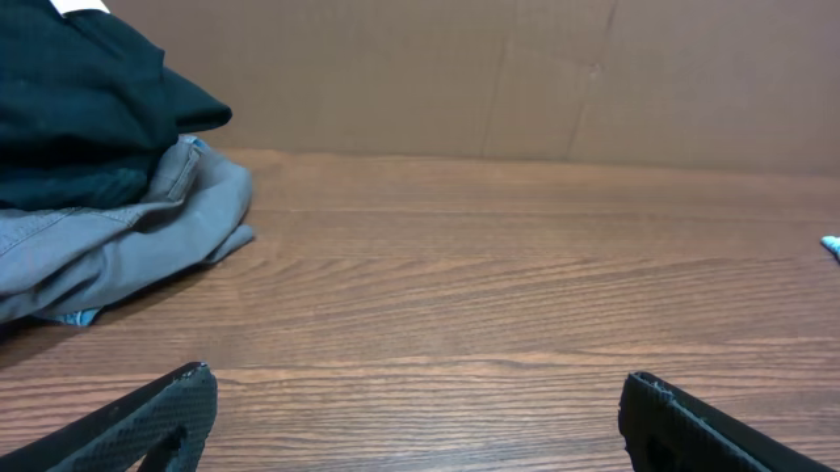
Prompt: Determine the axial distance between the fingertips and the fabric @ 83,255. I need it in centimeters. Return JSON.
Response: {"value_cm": 17.1}

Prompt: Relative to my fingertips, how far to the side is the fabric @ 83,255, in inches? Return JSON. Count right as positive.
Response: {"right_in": -8.7}

